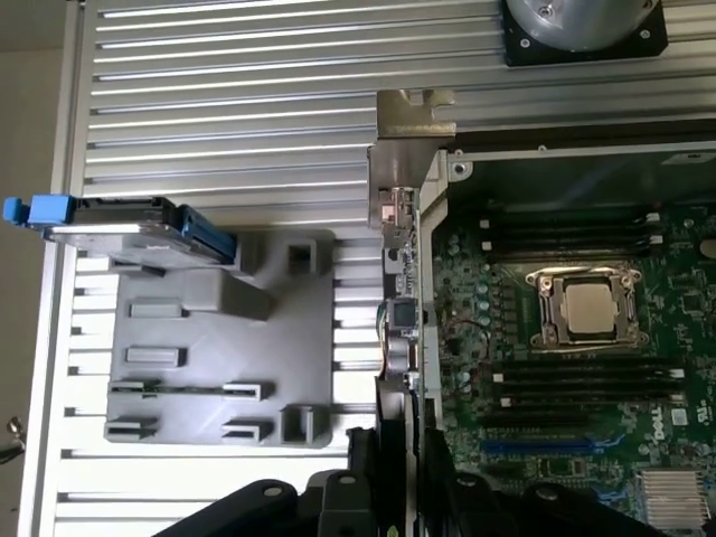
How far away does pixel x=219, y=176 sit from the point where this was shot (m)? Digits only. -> 0.465
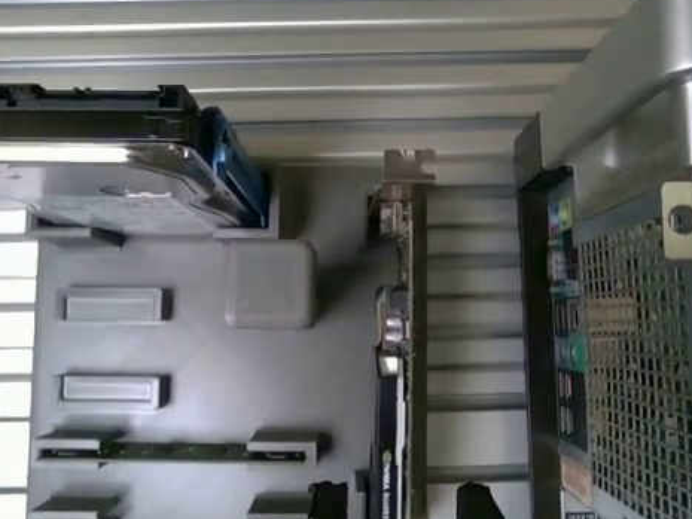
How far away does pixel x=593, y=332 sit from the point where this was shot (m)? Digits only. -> 0.263
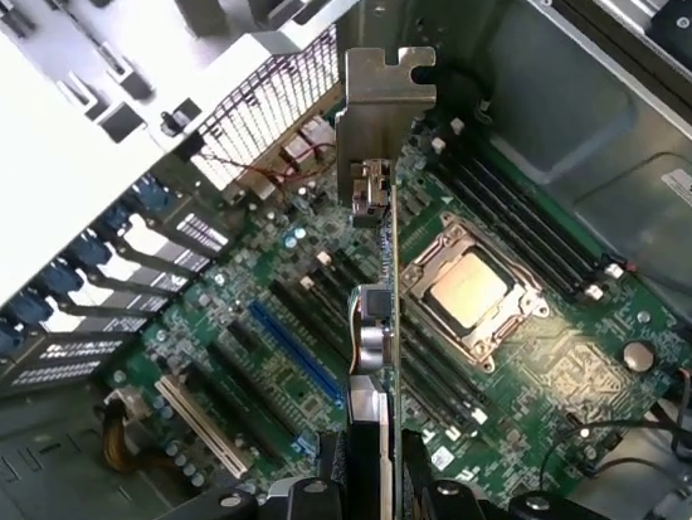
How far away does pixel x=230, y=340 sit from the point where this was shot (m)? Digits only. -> 0.354
